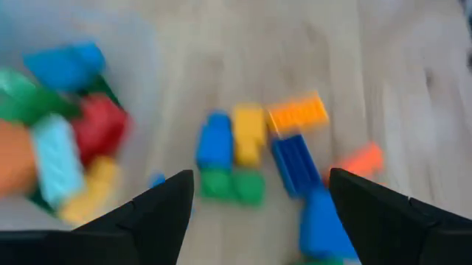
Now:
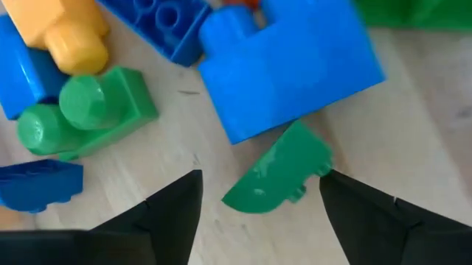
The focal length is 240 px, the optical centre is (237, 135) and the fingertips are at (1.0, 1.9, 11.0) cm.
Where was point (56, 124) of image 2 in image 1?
[227, 185]
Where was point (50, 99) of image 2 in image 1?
[228, 170]
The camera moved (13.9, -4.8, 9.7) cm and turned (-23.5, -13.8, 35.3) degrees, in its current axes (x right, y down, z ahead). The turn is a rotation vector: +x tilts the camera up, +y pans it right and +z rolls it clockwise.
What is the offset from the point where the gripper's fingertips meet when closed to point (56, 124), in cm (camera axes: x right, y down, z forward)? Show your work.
In image 1: (227, 185)
Lens distortion: small
Without the rotation = (227, 185) rotated by (23.5, 13.8, -35.3) degrees = (284, 69)
Parallax in x = 284 - 56 = 228 px
Pixels from centre = 284 - 237 = 47 px
Depth = (focal length * move right - pixels from centre * move ahead) / parallax = (240 * 13.9 - 47 * 9.7) / 228 = (3336 - 455.9) / 228 = 2880.1 / 228 = 12.6 cm
Right of the camera ~ -9.7 cm
Down from the camera ~ -0.6 cm
From the fingertips = (right, down, depth) - fingertips = (-9.7, -0.6, 12.6) - (1.0, 1.9, 11.0) = (-10.7, -2.5, 1.6) cm
Between the fingers? no
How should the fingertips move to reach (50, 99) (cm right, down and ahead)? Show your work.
In image 1: (228, 170)
Lens distortion: small
Without the rotation = (228, 170) rotated by (23.5, 13.8, -35.3) degrees = (276, 56)
Parallax in x = 276 - 50 = 226 px
Pixels from centre = 276 - 237 = 39 px
Depth = (focal length * move right - pixels from centre * move ahead) / parallax = (240 * 13.9 - 39 * 9.7) / 226 = (3336 - 378.3) / 226 = 2957.7 / 226 = 13.1 cm
Right of the camera ~ -10.4 cm
Down from the camera ~ -2.0 cm
From the fingertips = (right, down, depth) - fingertips = (-10.4, -2.0, 13.1) - (1.0, 1.9, 11.0) = (-11.4, -3.9, 2.1) cm
Between the fingers? no
